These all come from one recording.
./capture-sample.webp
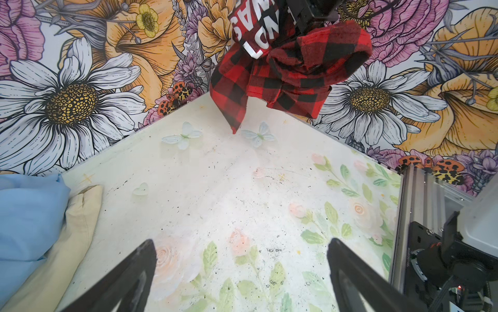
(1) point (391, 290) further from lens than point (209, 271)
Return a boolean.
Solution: false
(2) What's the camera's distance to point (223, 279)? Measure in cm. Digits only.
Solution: 32.9
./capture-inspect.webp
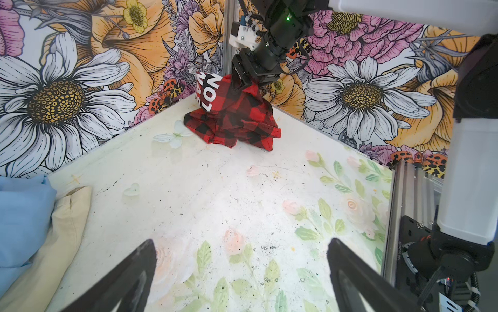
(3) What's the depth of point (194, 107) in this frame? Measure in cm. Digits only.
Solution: 62.3
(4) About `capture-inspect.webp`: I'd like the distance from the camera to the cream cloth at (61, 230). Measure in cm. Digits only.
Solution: 31.6
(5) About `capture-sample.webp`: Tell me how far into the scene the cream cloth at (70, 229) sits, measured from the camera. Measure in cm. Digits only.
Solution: 32.4
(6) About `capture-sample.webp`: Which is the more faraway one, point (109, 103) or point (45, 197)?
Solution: point (109, 103)
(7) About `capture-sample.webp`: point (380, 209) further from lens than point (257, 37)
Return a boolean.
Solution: true
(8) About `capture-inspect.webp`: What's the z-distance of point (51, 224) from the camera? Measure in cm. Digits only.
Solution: 32.4
